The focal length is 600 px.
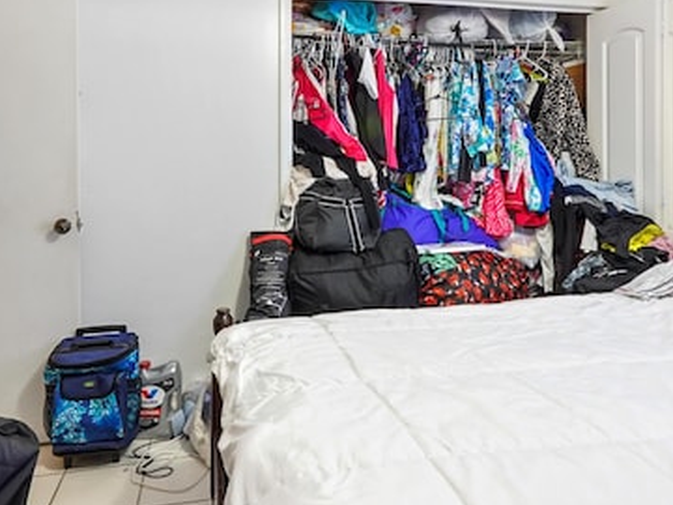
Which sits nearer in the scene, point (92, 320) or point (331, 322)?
point (331, 322)

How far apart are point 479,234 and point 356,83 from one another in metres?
1.00

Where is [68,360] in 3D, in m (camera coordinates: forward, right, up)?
(2.29, -1.03, -0.41)

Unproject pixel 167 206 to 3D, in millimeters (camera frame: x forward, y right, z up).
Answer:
(2693, -767, 208)

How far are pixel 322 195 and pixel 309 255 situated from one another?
0.28m

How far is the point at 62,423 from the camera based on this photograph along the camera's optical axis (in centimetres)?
228

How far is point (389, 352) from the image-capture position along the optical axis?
1.41m

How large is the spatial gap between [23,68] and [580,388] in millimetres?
2364

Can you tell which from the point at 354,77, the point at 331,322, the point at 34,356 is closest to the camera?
the point at 331,322

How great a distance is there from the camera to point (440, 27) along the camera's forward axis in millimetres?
3128

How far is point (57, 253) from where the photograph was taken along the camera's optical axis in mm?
2484

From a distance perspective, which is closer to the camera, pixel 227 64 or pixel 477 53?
pixel 227 64

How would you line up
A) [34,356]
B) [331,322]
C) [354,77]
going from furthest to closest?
[354,77] → [34,356] → [331,322]

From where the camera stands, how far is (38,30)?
2.41 metres

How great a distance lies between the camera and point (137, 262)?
2679 millimetres

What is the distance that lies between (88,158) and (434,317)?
1.69 metres

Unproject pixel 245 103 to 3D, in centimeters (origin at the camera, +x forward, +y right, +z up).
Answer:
(274, -42, 68)

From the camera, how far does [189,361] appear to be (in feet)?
9.13

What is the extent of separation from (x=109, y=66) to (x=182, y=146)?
0.46 m

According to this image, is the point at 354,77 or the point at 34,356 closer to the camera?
the point at 34,356

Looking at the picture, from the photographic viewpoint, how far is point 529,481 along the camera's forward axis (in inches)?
31.8

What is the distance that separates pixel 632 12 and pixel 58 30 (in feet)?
8.50

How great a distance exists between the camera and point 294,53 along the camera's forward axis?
2945 mm
